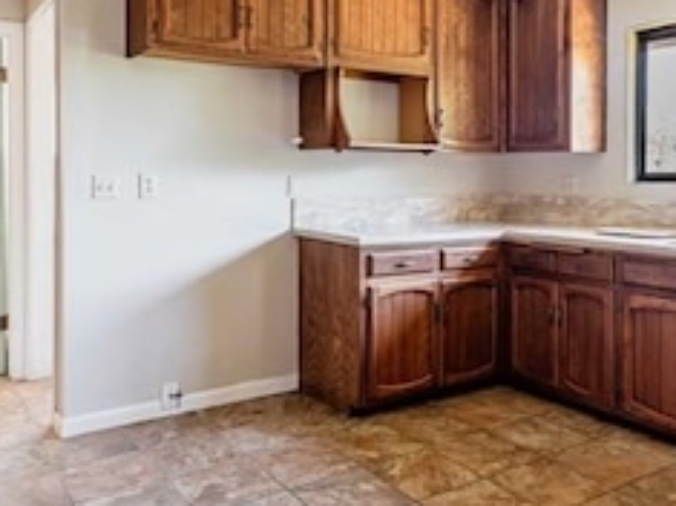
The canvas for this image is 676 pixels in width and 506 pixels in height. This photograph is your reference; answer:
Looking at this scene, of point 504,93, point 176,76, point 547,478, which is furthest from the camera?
point 504,93

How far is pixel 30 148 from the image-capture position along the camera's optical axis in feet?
13.5

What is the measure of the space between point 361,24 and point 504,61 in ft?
3.47

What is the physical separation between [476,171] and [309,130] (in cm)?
133

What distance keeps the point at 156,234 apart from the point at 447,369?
161cm

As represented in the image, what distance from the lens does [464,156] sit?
461 centimetres

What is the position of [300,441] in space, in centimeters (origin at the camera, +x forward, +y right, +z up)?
(333, -15, -80)

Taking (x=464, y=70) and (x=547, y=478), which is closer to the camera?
(x=547, y=478)

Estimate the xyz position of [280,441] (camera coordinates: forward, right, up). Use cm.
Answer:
(333, -24, -80)

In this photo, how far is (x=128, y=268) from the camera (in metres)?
3.53

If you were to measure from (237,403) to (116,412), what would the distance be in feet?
1.93

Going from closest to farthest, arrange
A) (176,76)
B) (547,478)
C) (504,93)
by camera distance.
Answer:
(547,478)
(176,76)
(504,93)

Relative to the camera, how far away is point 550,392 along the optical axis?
3781 mm

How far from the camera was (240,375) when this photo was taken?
3890 millimetres

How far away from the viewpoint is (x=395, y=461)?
310 centimetres

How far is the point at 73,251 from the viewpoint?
339cm

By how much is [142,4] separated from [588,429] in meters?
2.78

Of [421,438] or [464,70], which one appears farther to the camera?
[464,70]

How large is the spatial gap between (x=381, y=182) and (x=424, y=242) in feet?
2.35

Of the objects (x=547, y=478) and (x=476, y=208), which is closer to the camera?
(x=547, y=478)

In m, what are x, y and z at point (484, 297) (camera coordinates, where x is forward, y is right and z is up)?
(3.94, 0.80, -0.22)

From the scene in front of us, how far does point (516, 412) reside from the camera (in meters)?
3.66

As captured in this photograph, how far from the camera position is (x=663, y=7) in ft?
12.2
